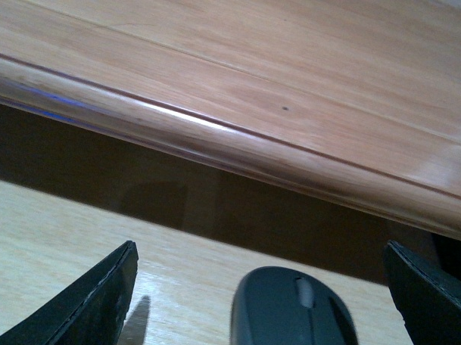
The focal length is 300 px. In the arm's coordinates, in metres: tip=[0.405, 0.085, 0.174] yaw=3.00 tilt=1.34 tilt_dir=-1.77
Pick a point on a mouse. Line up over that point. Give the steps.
Mouse: at (293, 318)
Spot straight below the gripper: (213, 330)
Offset right in the picture: about 0.029 m
Offset up in the picture: about -0.003 m
Picture right, in the arm's axes = (cos(yaw), sin(yaw)) = (cos(3.00), sin(3.00)) = (-0.990, 0.141)
Picture up, in the arm's axes = (-sin(yaw), cos(yaw)) = (-0.141, -0.990)
Move = offset right * picture right + offset up * picture up = 0.029 * (-0.990, 0.141) + (-0.003) * (-0.141, -0.990) = (-0.028, 0.007) m
Goal = tip + move = (0.405, 0.085) + (-0.028, 0.007) = (0.377, 0.092) m
Length of the move = sqrt((-0.028)^2 + 0.007^2) = 0.029 m
Lined up already (within 0.02 m)? 0.029 >= 0.02, so no
